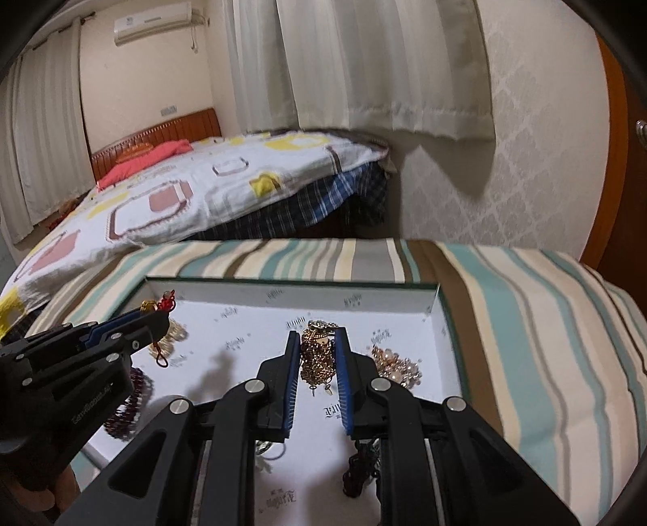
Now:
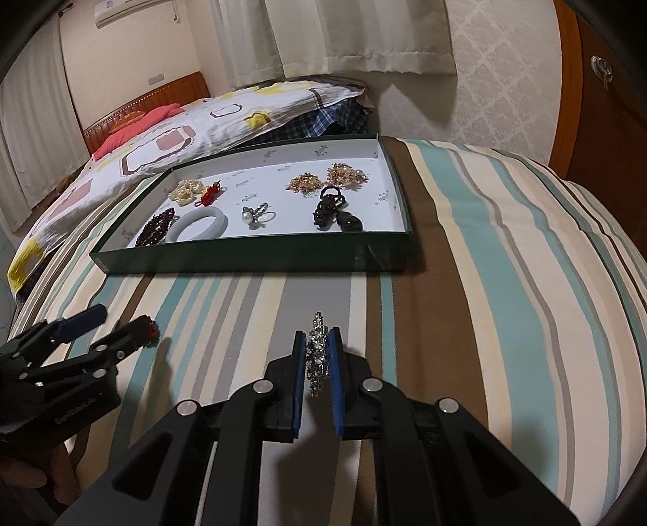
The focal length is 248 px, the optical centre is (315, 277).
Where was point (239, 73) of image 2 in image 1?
[251, 116]
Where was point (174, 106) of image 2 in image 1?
[183, 143]
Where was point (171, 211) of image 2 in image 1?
[140, 377]
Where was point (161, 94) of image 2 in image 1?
[173, 128]
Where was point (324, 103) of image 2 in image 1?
[343, 167]
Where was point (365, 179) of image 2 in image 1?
[417, 378]
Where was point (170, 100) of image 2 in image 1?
[181, 135]
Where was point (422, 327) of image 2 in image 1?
out of view
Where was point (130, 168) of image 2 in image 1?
[117, 230]
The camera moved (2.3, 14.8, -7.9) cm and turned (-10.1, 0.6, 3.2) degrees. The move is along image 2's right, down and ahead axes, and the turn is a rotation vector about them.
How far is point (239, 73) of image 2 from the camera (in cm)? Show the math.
In image 1: (251, 116)
Lens distortion: too large to triangulate
Depth by eye ~ 108.3 cm
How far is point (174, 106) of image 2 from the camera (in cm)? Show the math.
In image 1: (183, 143)
Lens distortion: too large to triangulate
Depth by eye ~ 151.2 cm
